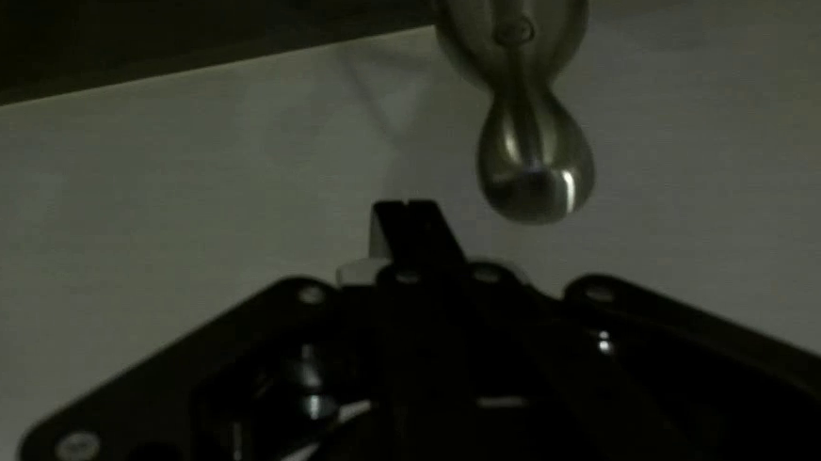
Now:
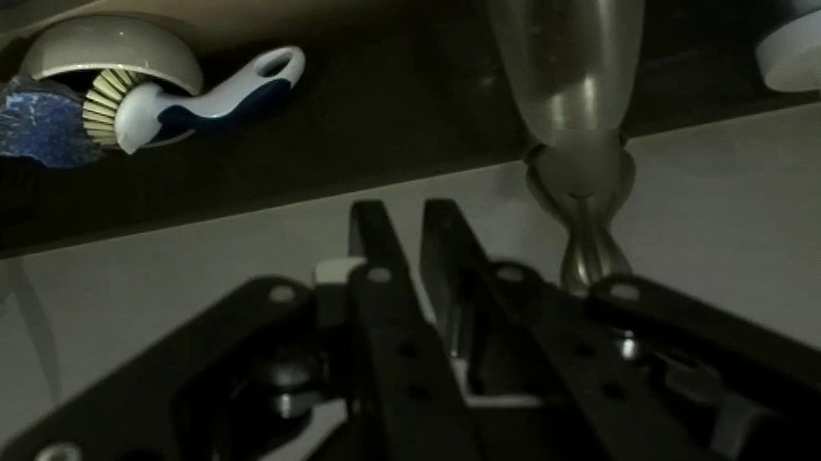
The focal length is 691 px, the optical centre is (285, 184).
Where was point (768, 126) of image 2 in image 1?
out of view
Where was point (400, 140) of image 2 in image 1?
out of view
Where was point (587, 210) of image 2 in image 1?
[520, 60]
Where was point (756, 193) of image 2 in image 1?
[727, 70]
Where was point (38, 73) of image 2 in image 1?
out of view
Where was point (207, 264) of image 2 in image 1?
[33, 157]
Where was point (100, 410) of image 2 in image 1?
on the gripper
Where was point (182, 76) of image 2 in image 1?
out of view
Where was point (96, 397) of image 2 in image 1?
on the gripper
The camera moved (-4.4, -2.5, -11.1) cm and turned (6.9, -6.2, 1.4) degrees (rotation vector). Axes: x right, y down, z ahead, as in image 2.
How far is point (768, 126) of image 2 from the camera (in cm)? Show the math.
Same point in image 1: out of view, so can't triangulate
Depth by eye ≈ 40.8 cm
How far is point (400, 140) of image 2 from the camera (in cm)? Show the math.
Same point in image 1: out of view, so can't triangulate
Depth by eye ≈ 48.6 cm
